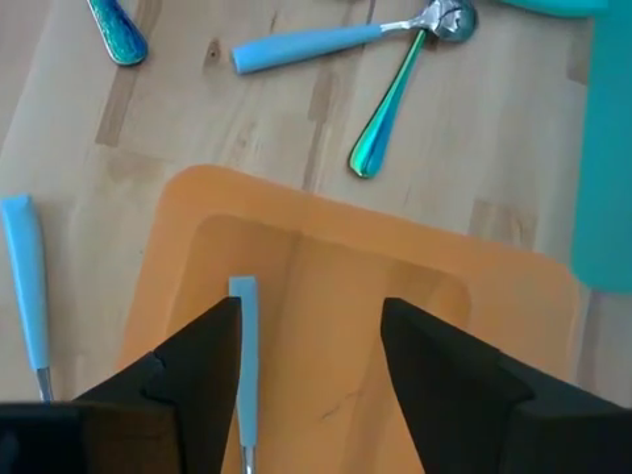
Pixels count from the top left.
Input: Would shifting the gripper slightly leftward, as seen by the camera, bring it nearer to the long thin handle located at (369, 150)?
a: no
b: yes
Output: a: no
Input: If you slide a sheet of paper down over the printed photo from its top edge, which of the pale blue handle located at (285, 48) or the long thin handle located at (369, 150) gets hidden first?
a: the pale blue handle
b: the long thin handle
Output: a: the pale blue handle
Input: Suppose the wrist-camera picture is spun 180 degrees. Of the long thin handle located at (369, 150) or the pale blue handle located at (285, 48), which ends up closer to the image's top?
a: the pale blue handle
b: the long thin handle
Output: b: the long thin handle
